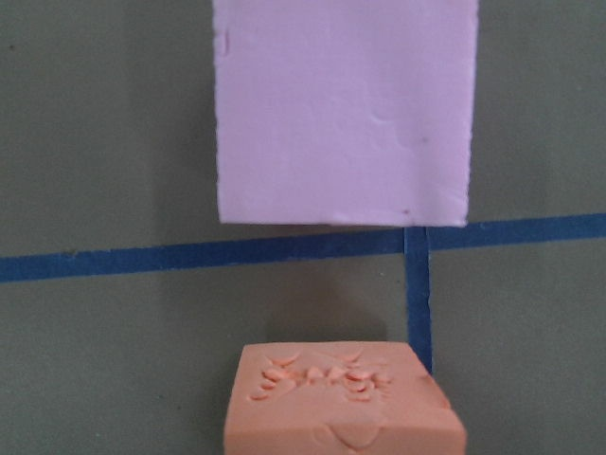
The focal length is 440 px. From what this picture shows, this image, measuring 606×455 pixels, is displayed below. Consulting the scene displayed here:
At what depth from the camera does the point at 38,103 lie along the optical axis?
0.158 meters

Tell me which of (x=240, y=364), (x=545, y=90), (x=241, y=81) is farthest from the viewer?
(x=545, y=90)

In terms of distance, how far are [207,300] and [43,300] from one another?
0.063 metres

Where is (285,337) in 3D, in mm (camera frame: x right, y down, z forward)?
(-7, 43, 175)

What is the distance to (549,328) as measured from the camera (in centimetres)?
17.8

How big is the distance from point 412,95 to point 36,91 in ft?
0.439

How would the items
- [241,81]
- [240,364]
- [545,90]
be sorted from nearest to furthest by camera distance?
1. [241,81]
2. [240,364]
3. [545,90]

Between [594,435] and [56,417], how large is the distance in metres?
0.223

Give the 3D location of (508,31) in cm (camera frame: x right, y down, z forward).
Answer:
(7.5, -7.3, 16.1)

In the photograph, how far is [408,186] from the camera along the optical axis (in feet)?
0.353

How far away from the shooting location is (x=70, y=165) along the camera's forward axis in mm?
162

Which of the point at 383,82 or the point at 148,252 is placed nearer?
the point at 383,82

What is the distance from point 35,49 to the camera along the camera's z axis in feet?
0.510

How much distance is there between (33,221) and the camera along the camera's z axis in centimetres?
16.4

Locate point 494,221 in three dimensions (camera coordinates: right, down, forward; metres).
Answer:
(0.074, -0.003, 0.171)

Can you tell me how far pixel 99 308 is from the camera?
0.170m

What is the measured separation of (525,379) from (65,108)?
0.207 metres

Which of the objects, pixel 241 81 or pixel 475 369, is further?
pixel 475 369

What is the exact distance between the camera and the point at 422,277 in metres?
0.173

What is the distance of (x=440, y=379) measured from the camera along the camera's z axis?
0.180 meters

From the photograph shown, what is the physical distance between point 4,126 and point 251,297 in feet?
0.359

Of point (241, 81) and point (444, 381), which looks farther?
point (444, 381)

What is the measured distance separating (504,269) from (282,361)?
0.095 m
